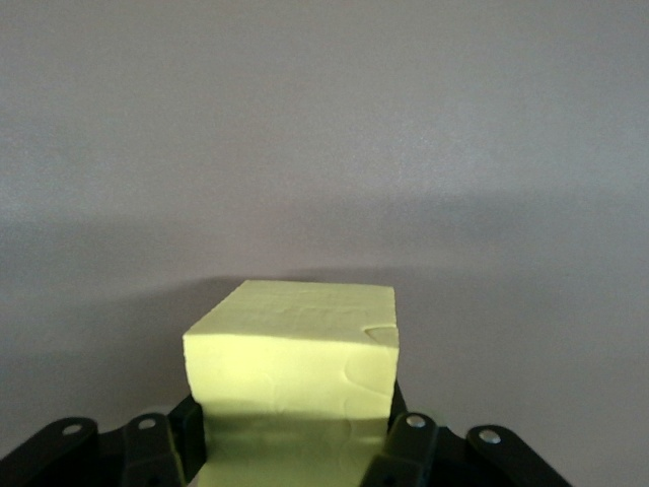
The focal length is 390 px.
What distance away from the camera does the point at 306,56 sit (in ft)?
0.677

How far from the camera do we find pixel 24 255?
0.188 m

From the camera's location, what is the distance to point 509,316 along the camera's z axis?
254 millimetres

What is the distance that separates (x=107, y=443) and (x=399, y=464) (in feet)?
0.254

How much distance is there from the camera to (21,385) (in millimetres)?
194

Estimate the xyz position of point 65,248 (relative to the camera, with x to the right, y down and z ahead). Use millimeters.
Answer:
(-129, 0, 191)

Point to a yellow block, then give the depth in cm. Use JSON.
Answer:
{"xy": [294, 349], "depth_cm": 10.9}

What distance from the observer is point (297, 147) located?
21.1 centimetres

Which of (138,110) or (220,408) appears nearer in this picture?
(220,408)

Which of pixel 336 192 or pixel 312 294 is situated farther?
pixel 336 192

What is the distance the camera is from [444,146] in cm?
23.0

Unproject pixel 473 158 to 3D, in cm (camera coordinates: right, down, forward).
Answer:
(8.7, -5.3, 23.5)

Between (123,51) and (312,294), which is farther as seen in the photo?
(123,51)

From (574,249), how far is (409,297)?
0.399ft

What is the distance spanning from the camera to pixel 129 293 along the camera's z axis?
0.658 feet

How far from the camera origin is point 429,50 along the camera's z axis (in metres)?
0.221

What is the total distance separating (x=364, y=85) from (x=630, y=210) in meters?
0.204

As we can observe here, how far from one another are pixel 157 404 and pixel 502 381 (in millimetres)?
213
